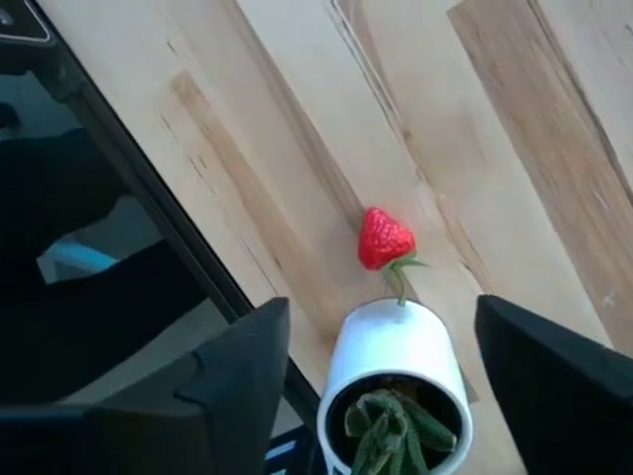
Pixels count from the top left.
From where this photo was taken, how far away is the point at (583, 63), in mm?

205 mm

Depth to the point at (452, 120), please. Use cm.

22.4 cm

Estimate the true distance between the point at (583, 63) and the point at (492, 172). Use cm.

6.8 cm

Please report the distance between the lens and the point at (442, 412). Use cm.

20.5 cm

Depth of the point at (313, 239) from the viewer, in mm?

259 mm

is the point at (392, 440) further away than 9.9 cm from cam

yes

